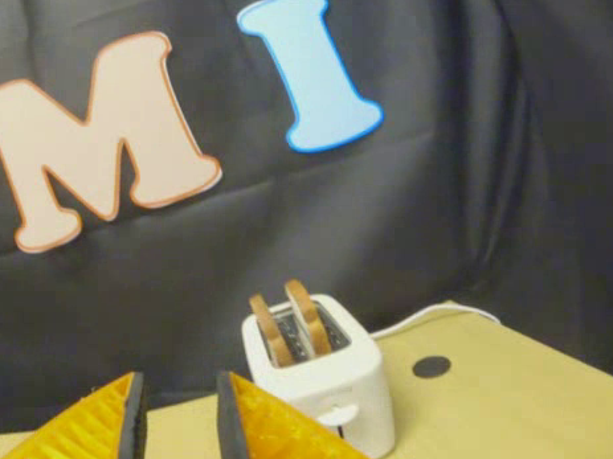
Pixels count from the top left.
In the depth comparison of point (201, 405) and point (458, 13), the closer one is point (201, 405).
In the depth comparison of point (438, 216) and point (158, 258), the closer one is point (158, 258).
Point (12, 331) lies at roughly 0.56 m from the camera.
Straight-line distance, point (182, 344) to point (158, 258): 0.17 m.
